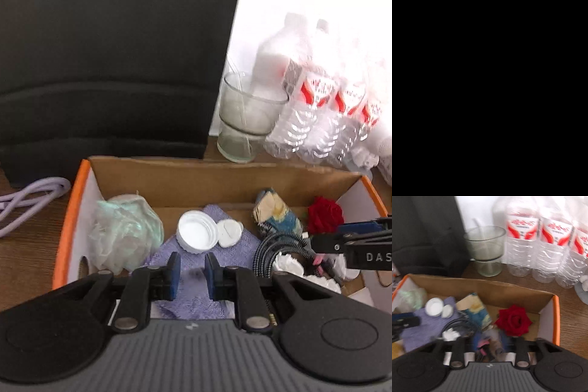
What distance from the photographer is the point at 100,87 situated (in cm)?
16.4

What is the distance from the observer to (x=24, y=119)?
0.551 ft

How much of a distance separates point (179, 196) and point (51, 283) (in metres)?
0.157

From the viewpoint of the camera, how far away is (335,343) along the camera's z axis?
1.66 inches

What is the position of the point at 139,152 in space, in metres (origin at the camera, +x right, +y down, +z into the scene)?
(-0.057, -0.045, 0.222)

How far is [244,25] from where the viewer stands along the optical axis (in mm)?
218

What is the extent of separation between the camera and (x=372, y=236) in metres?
0.139

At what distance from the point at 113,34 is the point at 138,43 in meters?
0.022

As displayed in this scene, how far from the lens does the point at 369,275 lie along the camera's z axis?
209 millimetres

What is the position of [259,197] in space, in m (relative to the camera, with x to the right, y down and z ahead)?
(0.068, 0.002, 0.235)

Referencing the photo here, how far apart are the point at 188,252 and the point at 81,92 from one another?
173 mm

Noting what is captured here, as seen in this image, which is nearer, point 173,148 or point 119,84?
point 119,84

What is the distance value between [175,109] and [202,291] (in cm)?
15.5

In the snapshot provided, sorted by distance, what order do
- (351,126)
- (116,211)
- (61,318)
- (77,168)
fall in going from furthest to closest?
(351,126)
(77,168)
(116,211)
(61,318)

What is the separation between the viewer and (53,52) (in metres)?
0.129

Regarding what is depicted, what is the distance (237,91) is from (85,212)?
200mm

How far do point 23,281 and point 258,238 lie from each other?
25.0cm

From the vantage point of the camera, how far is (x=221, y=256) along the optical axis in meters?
0.210

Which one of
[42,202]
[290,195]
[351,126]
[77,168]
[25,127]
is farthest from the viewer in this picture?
[351,126]

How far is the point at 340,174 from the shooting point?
233 mm

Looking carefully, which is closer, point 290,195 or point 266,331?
point 266,331

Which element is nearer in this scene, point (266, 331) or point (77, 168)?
point (266, 331)

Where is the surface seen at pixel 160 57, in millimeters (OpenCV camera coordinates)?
(-27, -108, 150)
